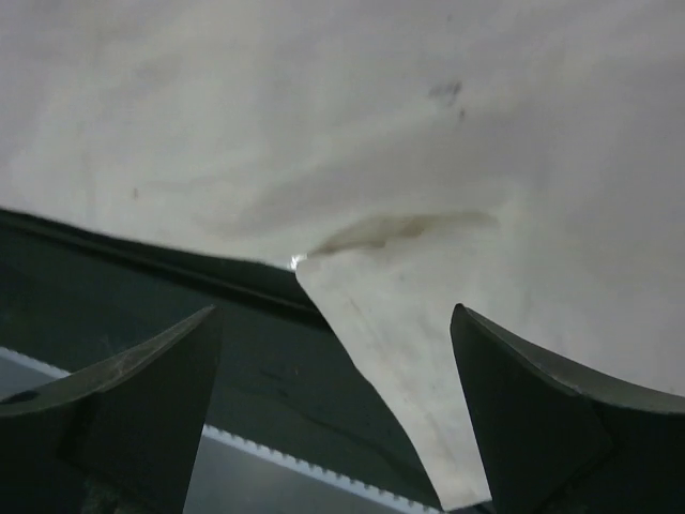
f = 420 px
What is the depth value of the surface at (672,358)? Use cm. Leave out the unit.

21.9

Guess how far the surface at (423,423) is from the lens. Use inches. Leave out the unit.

10.4

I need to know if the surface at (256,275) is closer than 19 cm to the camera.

No

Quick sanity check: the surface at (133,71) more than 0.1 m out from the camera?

Yes

